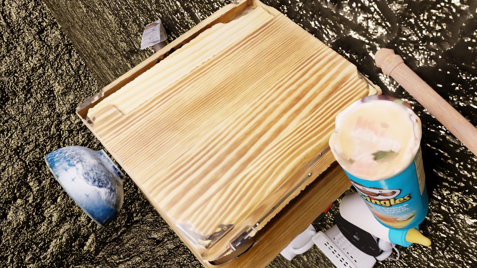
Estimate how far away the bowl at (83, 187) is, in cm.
47.7
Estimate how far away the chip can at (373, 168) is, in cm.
40.1
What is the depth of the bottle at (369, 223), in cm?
56.1
